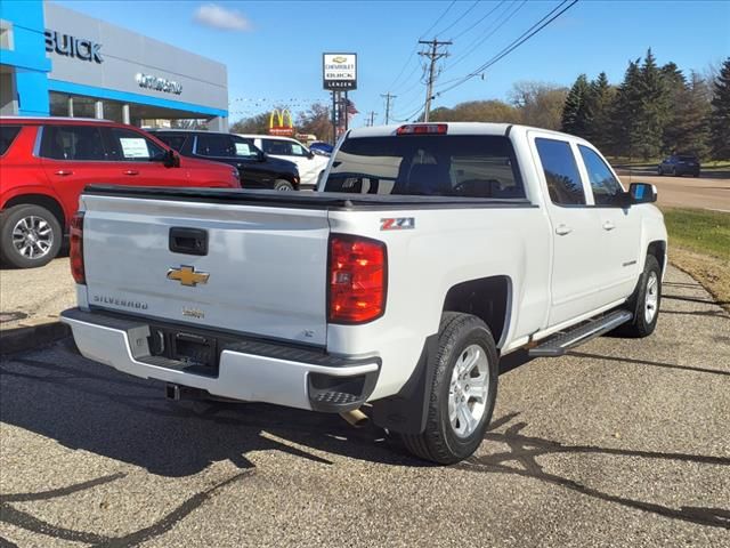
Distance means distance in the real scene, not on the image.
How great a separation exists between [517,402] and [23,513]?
3.17m

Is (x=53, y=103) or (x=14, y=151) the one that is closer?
(x=14, y=151)

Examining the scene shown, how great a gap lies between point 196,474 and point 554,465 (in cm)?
200

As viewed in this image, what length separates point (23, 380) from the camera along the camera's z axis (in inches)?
205

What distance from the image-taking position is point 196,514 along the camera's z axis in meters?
3.33

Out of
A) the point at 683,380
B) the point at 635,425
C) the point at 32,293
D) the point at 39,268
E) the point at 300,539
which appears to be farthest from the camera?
the point at 39,268

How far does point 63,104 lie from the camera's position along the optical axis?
81.8ft

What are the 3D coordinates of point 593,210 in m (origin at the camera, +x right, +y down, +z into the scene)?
(1.75, -0.48, 5.26)

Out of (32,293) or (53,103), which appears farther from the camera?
(53,103)

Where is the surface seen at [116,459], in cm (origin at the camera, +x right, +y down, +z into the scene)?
(-142, 106, 395)

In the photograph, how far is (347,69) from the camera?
236 feet

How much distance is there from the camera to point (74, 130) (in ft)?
30.5

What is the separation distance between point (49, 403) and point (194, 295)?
2005 millimetres

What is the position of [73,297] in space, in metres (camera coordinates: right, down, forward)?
(-3.11, 0.25, 7.34)

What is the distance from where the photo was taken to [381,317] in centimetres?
312

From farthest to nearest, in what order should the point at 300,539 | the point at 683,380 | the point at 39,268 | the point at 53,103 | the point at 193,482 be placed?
the point at 53,103 → the point at 39,268 → the point at 683,380 → the point at 193,482 → the point at 300,539

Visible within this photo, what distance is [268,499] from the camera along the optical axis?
11.4 feet

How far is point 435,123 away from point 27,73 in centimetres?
1917

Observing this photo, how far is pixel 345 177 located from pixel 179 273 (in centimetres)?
229

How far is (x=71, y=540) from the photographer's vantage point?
312 centimetres

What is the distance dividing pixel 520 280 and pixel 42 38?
21.1 meters

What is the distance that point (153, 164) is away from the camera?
10.1 m

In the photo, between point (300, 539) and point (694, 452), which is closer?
point (300, 539)
